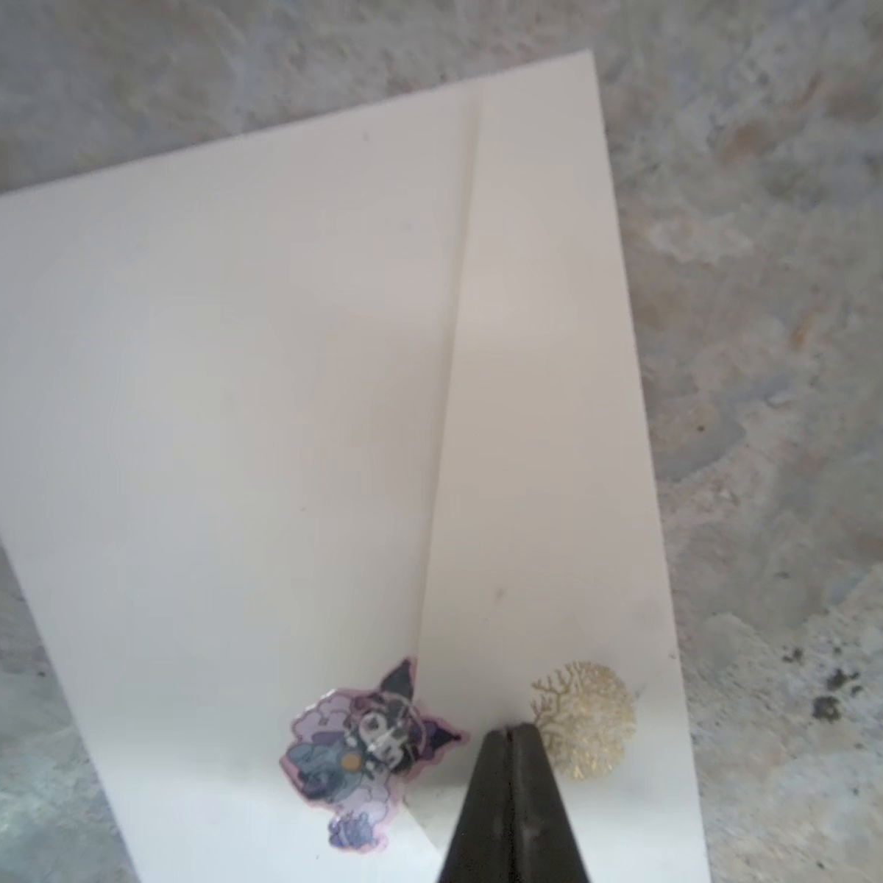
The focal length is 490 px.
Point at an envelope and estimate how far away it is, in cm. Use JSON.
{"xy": [240, 383], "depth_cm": 8.2}
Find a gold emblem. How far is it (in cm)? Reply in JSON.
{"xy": [583, 718], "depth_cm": 9.6}
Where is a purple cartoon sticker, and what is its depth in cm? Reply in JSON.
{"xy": [366, 753], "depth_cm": 9.5}
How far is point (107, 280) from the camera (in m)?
0.078
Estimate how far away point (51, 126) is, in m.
0.074
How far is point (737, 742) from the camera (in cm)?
9.9
